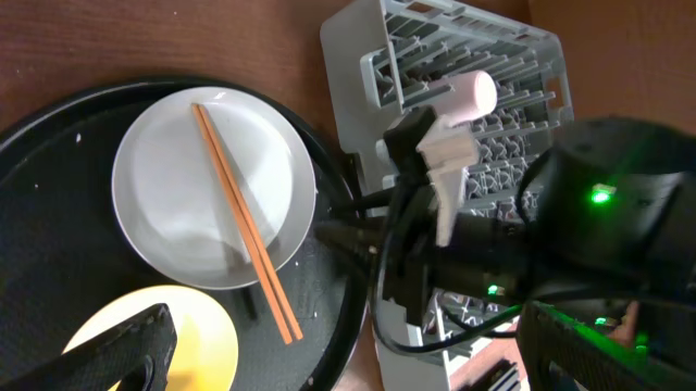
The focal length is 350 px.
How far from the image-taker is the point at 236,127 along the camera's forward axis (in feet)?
1.16

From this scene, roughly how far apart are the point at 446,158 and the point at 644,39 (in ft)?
2.53

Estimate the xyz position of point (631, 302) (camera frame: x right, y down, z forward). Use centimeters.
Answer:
(15.2, 5.7, 18.8)

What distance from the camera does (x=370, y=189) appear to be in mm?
413

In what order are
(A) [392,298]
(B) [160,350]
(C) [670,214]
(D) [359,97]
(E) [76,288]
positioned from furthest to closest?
(D) [359,97] → (E) [76,288] → (A) [392,298] → (C) [670,214] → (B) [160,350]

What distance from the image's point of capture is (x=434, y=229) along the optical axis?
0.760 ft

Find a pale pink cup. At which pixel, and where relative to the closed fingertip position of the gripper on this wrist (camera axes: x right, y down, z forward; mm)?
[472, 97], offset (158, -160, 353)

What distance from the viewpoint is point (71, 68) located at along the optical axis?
0.28 meters

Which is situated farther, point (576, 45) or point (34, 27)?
point (576, 45)

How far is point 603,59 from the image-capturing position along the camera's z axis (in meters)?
0.74

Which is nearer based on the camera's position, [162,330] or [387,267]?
[162,330]

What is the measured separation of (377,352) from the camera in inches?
17.27

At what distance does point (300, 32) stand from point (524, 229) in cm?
33.9

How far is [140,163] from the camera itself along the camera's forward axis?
299 millimetres

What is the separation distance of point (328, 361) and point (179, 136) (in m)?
0.28

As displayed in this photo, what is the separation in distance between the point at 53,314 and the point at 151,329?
0.820ft

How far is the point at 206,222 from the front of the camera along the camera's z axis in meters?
0.33

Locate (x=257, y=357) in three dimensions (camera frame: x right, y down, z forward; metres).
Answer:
(-0.091, 0.160, 0.348)
